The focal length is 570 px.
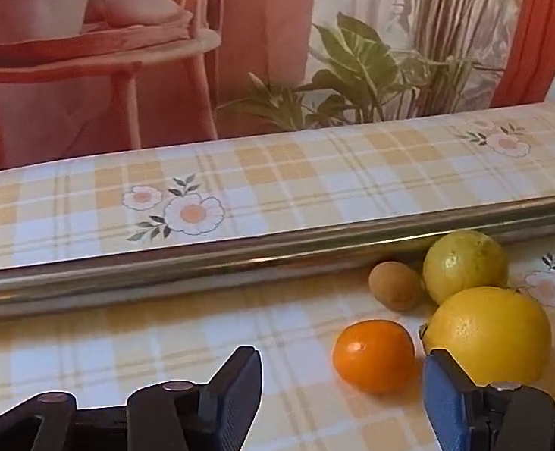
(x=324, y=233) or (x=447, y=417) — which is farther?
(x=324, y=233)

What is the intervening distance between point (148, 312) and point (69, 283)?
1.80 inches

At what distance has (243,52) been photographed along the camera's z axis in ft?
2.239

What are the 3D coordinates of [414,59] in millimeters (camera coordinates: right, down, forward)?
(178, -220, 715)

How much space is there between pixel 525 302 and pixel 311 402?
11.4 cm

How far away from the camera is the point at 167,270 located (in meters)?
0.293

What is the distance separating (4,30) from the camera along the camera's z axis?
23.03 inches

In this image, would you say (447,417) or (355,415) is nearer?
(447,417)

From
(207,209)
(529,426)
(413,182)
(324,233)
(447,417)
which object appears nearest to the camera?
(529,426)

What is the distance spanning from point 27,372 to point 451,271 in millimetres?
226

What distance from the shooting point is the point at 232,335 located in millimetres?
292

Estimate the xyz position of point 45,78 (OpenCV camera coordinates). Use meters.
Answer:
(-0.286, -0.176, 0.636)

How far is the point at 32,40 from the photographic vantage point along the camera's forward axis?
0.601 meters

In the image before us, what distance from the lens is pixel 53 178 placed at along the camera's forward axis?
0.388 meters

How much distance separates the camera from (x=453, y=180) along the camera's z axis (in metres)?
0.406

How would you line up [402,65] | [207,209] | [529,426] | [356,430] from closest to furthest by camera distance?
[529,426] → [356,430] → [207,209] → [402,65]

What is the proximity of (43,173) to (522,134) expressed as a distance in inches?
15.64

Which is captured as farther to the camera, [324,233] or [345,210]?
[345,210]

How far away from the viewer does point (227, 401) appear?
0.354ft

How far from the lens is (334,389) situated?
0.271 m

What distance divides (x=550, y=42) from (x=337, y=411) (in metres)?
0.681

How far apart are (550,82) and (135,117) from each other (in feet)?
1.946

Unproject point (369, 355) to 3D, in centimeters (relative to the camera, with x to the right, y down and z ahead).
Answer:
(4.2, 6.0, 25.5)
